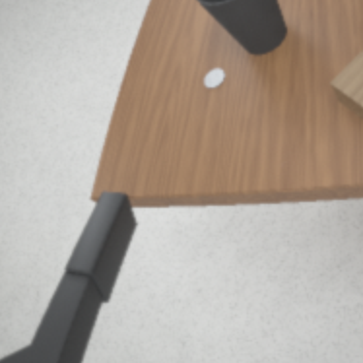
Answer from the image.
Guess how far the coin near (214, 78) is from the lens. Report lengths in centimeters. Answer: ~39.7 cm
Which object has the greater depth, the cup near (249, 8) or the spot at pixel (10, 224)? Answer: the spot at pixel (10, 224)
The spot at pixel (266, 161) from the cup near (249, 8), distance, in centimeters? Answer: ~12.7 cm
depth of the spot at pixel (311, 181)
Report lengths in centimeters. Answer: ~30.4 cm
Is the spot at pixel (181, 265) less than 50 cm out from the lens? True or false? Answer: false
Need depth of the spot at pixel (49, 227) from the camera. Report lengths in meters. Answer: ~1.454 m
